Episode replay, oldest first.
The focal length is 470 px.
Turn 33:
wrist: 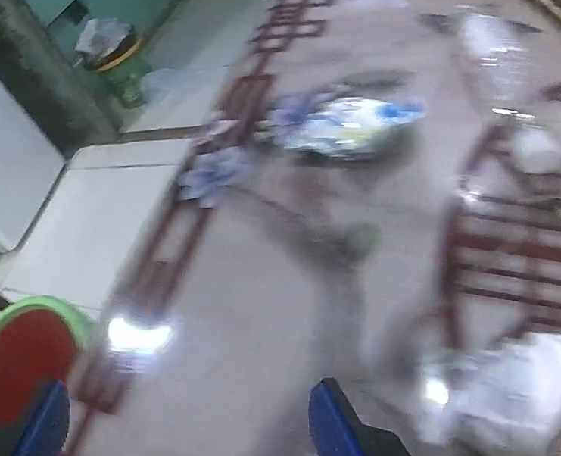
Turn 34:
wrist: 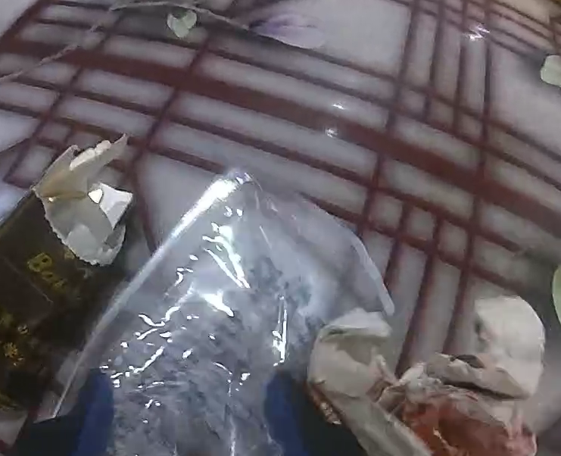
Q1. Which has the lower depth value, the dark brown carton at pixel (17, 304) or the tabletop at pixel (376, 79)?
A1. dark brown carton

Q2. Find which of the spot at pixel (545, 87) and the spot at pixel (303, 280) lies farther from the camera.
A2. spot at pixel (545, 87)

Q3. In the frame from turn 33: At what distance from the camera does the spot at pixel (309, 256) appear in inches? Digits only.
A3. 12.7

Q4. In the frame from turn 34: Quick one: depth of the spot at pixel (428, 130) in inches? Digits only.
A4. 7.5

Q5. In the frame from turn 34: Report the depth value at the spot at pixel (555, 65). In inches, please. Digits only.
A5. 8.8

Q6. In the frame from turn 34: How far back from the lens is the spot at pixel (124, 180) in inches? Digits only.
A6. 6.6

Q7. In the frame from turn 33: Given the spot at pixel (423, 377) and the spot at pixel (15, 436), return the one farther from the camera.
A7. spot at pixel (423, 377)

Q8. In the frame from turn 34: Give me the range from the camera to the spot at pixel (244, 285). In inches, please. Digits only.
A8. 5.8

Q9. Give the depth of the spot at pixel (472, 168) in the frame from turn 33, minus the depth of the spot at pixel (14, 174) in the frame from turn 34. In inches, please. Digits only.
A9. 6.5

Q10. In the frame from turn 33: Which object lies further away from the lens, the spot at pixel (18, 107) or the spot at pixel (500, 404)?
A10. spot at pixel (18, 107)

